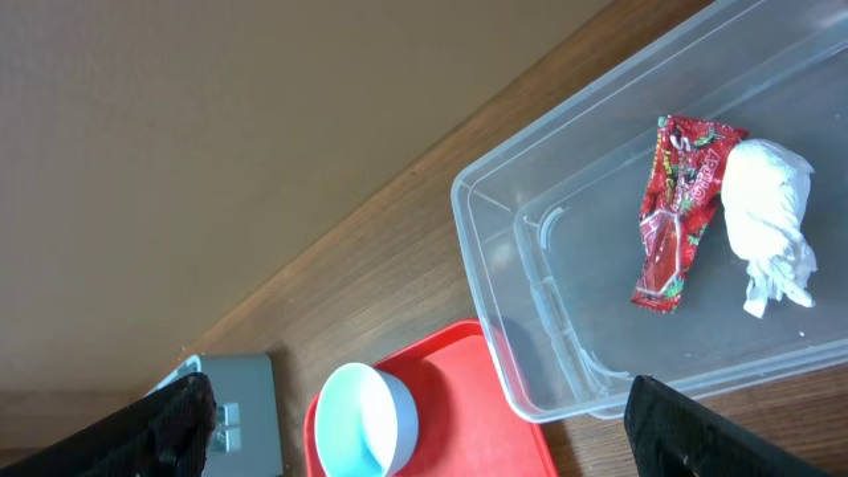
Check whether the red wrapper located at (696,141) sits less than 23 inches away from the jaw tips.
1. Yes
2. No
1
